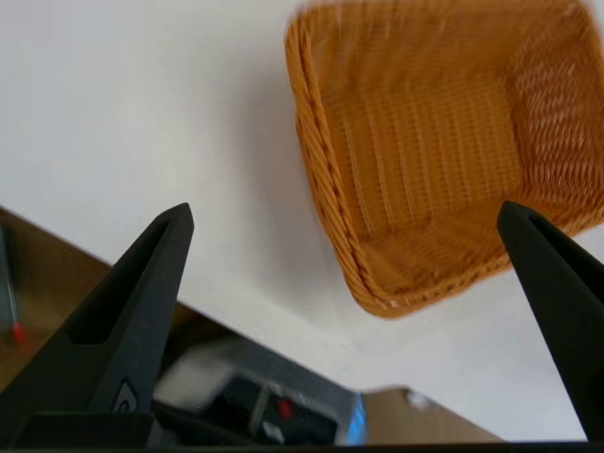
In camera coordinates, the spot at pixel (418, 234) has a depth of 13 in.
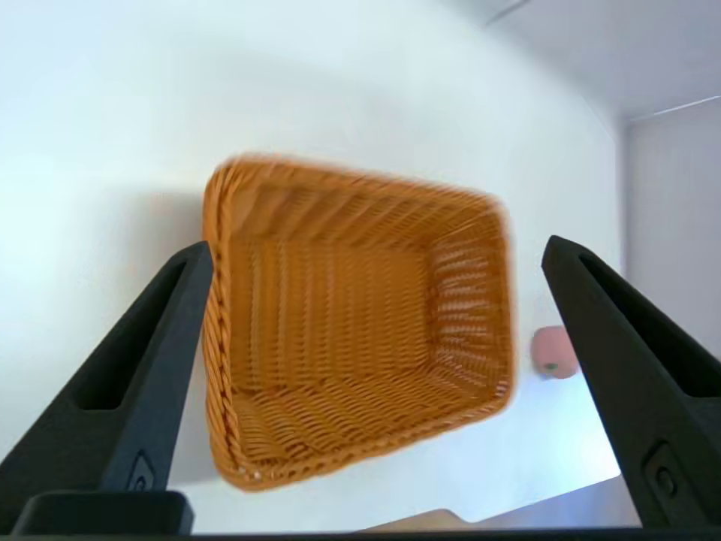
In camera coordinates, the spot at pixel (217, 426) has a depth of 10 in.
